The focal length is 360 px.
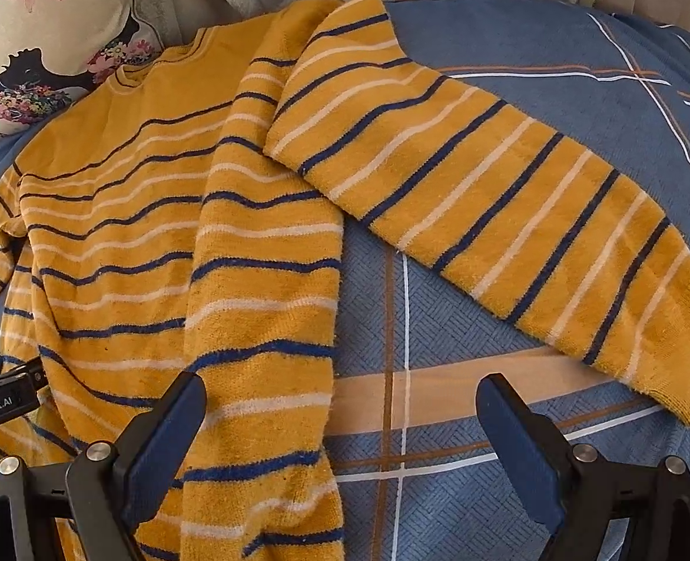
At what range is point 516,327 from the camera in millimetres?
157

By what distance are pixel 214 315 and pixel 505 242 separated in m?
0.14

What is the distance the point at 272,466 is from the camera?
11.5cm

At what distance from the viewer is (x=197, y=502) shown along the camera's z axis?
10.2 cm

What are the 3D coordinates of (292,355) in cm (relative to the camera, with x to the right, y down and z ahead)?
(-2.1, 3.0, 14.0)

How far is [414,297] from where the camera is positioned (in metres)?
0.17

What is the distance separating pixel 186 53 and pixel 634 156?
404 mm

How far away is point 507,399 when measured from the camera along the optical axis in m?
0.09

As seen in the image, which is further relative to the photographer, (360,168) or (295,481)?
(360,168)

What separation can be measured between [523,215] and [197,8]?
0.45 m

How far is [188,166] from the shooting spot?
22.6 centimetres

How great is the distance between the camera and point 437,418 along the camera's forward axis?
0.15 meters

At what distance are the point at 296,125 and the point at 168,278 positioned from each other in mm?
115

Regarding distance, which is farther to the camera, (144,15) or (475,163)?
(144,15)

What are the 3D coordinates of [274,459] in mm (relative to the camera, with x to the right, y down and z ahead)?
(-25, 64, 116)

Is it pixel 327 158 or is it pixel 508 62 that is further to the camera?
pixel 508 62

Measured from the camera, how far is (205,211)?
16.8 cm

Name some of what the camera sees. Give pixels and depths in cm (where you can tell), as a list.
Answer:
- floral cushion [23, 27]
- blue checked bedspread [453, 511]: 12.9 cm
